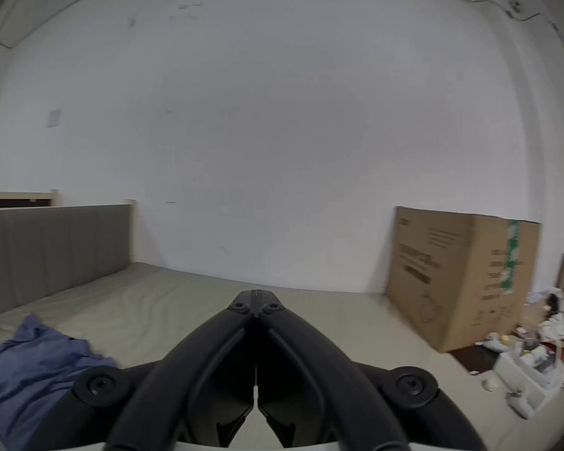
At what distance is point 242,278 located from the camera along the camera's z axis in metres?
1.20

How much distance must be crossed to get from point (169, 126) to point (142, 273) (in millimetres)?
849

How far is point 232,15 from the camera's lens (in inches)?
39.53

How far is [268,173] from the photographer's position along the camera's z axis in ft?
3.73

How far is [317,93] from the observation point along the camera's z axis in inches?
42.52

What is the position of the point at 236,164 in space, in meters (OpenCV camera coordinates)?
(-0.239, -0.322, 1.130)

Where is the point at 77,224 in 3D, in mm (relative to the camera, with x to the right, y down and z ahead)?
(-872, 21, 691)

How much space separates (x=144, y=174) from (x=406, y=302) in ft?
5.10

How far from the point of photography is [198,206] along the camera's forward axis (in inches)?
45.58

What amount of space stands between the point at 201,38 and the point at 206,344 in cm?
162.6

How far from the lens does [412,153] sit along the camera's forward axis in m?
1.12

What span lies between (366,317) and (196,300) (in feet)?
2.41

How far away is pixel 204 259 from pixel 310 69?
4.064 ft

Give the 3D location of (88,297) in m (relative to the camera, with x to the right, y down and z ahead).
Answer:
(-0.750, 0.317, 0.640)

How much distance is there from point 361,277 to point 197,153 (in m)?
1.14

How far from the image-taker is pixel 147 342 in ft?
1.75

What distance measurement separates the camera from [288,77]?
42.02 inches

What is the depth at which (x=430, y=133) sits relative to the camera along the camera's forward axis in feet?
3.61
